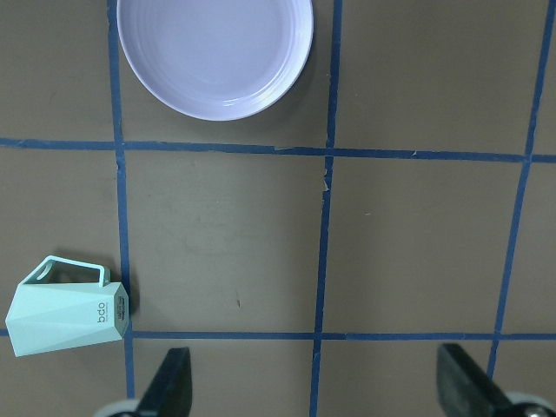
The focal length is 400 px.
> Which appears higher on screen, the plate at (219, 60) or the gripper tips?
The plate at (219, 60) is higher in the picture.
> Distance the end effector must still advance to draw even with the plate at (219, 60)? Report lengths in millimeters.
305 millimeters ahead.
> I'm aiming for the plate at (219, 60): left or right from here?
Hmm, left.
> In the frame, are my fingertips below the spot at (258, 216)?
Yes.
